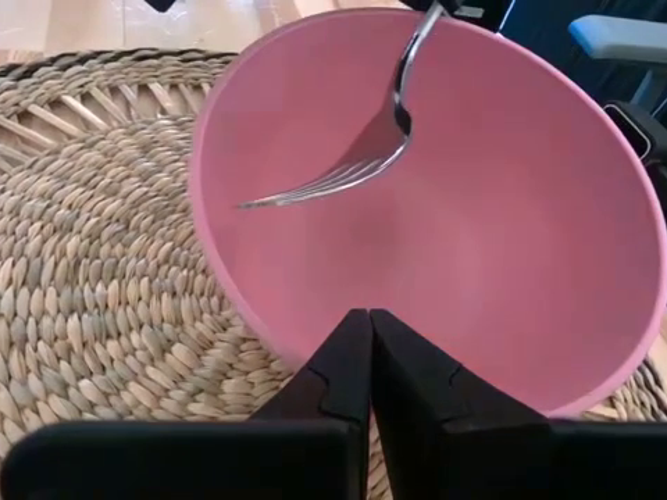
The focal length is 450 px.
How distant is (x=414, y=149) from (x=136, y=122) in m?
0.151

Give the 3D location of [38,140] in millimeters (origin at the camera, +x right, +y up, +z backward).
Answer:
(-146, 54, -219)

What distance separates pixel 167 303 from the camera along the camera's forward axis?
18.3 centimetres

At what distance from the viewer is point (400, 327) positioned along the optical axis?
0.306ft

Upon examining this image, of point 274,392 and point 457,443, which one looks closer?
point 457,443

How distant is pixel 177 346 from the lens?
0.172m

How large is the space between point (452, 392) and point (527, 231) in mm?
136

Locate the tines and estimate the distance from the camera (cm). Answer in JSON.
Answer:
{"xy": [338, 181], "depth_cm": 19.4}

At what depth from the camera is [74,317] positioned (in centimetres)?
17.0

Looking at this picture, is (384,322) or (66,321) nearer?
(384,322)

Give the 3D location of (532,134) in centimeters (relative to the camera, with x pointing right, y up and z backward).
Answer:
(8.1, 4.7, -18.2)

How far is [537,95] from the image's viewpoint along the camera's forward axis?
0.177 m

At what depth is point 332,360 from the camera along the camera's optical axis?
77 millimetres

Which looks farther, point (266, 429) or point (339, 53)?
point (339, 53)

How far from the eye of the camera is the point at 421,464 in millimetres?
65

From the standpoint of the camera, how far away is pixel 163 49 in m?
0.282

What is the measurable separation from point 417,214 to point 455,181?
2.2 centimetres

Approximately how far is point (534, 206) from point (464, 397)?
141 mm
